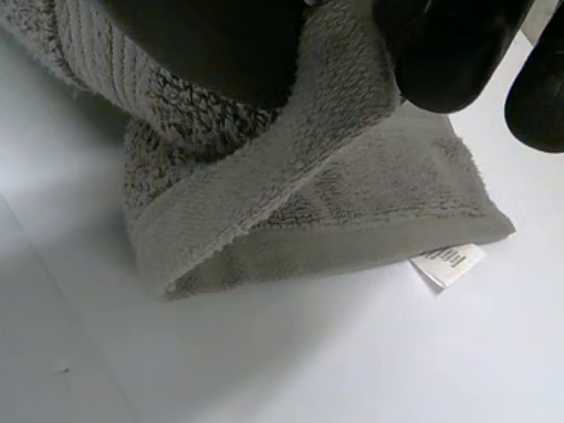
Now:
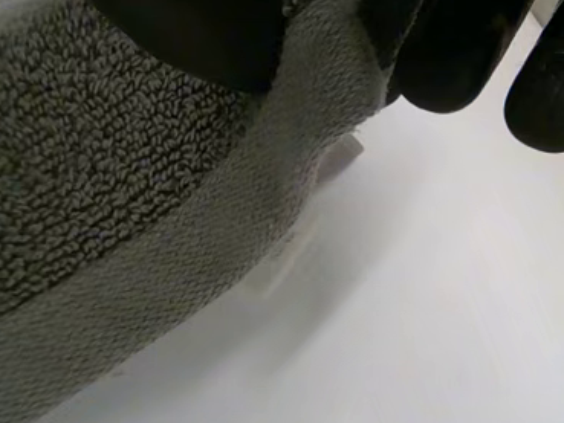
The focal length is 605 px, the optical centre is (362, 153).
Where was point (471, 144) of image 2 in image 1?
[553, 243]
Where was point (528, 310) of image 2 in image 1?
out of view
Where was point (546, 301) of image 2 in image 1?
out of view
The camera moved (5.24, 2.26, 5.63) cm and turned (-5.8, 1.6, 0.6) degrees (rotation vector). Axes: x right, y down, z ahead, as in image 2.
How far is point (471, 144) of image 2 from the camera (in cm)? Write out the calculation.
Match in image 1: (553, 243)
Lens distortion: small
Corrected for the turn = (553, 243) rotated by (5.8, -1.6, -0.6) degrees = (533, 179)
Parallax in x = 533 - 471 = 62 px
Pixels from centre = 533 - 362 = 171 px
Depth = (focal length * move right - pixels from centre * move ahead) / parallax = (605 * 5.24 - 171 * 5.63) / 62 = (3170.2 - 962.73) / 62 = 2207.47 / 62 = 35.6 cm
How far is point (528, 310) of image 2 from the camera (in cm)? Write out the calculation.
Match in image 1: out of view, so can't triangulate
Depth by eye: about 30.1 cm
